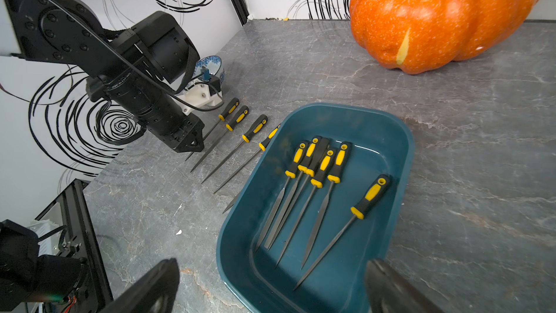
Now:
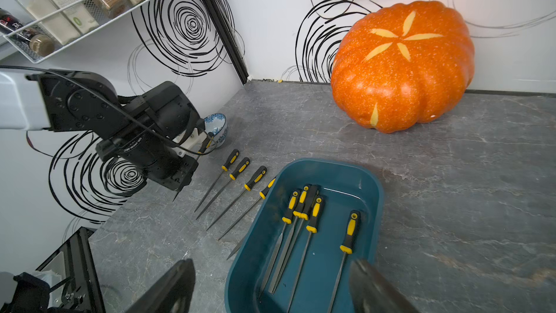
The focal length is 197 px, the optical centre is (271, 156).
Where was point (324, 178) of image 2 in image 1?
[336, 128]
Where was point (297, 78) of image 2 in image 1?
[305, 15]
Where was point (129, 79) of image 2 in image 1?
[106, 10]
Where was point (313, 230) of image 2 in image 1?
[319, 185]
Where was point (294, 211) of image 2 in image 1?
[299, 165]
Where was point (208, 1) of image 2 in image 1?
out of view
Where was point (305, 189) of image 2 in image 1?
[314, 141]
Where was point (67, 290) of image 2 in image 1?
[64, 239]
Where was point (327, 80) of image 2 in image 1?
[341, 15]
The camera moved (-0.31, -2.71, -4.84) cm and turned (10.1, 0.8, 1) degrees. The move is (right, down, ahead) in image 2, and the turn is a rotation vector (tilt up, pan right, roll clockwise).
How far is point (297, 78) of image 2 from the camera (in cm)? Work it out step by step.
Match in image 1: (305, 15)
Lens distortion: small, but non-square pixels can throw off triangulation
Depth ≈ 69.6 cm
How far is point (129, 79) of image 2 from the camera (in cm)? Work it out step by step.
Match in image 1: (106, 10)
Lens distortion: small, but non-square pixels can throw off triangulation
Depth ≈ 58.0 cm
